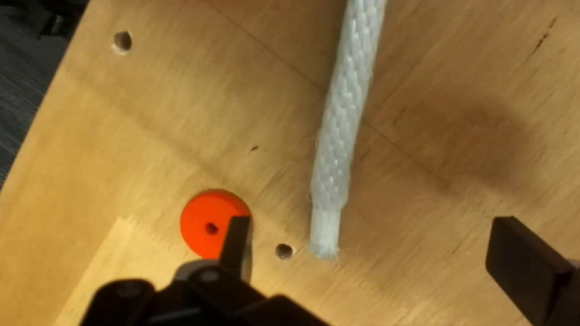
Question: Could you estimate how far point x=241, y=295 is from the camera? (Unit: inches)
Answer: 4.1

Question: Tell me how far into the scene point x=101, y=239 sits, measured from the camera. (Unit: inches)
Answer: 10.3

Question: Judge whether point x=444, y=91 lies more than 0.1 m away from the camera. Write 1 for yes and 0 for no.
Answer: 1

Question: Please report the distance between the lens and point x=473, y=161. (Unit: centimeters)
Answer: 21.0

